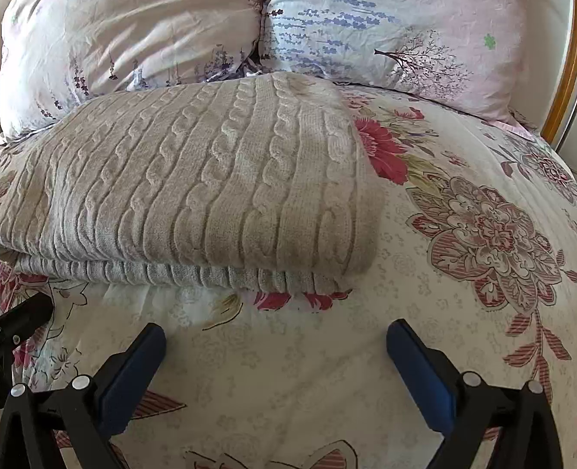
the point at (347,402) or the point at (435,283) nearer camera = point at (347,402)
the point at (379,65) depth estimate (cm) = 28.5
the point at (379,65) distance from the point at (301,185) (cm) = 29.8
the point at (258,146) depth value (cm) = 12.3
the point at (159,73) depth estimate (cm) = 26.3
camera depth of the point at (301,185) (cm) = 10.3
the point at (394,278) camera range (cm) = 12.8
